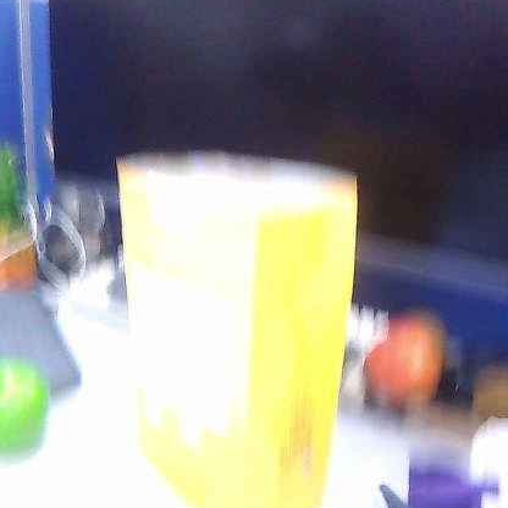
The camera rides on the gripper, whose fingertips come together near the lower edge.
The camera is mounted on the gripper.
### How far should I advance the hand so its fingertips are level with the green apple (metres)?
0.291 m

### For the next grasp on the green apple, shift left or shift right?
left

